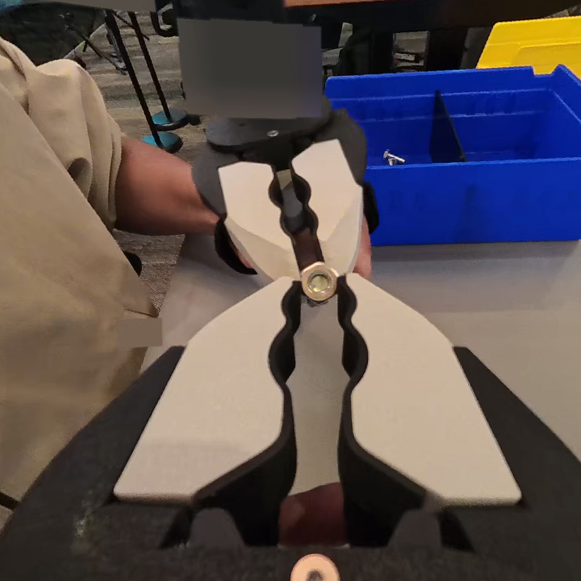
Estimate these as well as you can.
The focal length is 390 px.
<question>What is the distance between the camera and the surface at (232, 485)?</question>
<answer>6.4 cm.</answer>
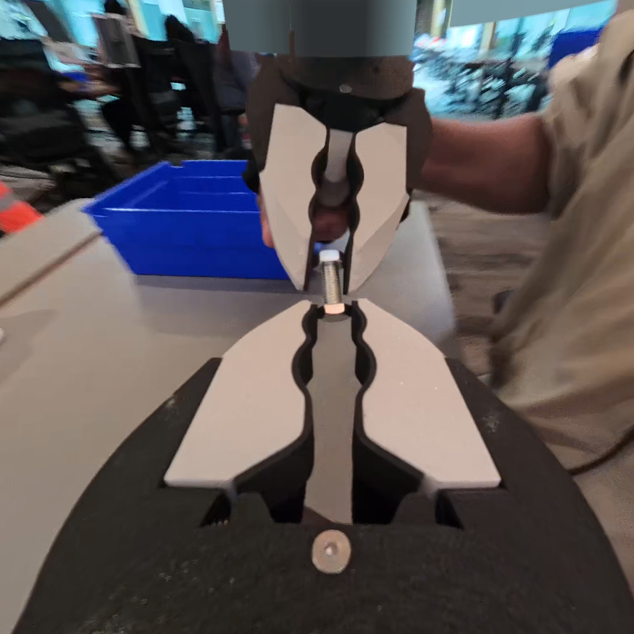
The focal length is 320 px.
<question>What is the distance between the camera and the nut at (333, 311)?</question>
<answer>13.3 cm.</answer>
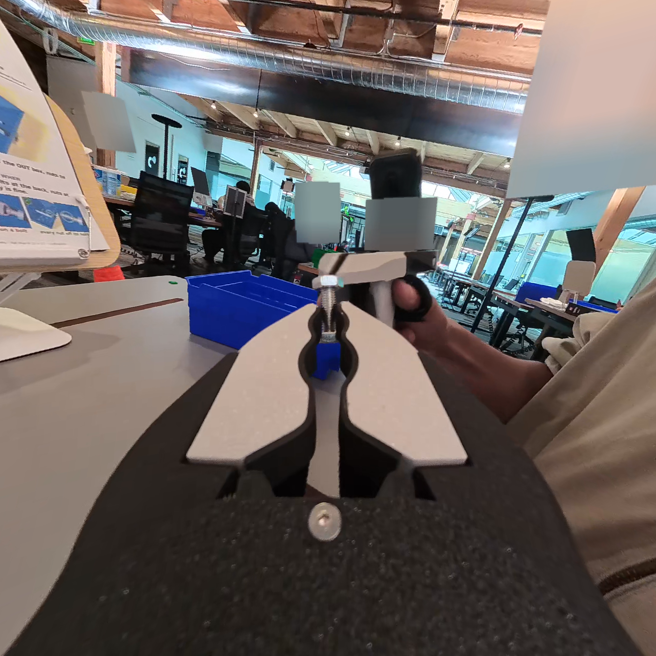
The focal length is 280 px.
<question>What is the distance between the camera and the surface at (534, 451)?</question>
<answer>31.2 cm.</answer>
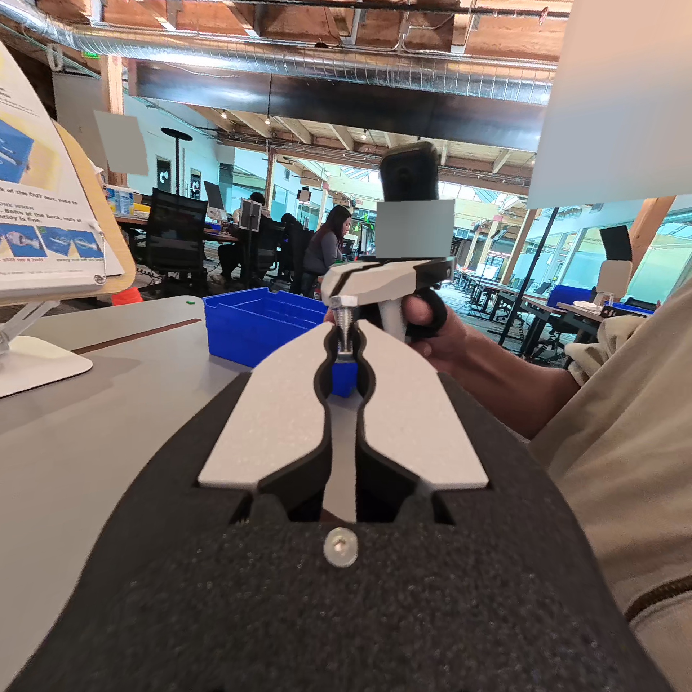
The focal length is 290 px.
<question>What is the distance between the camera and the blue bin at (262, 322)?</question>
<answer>46.2 cm.</answer>
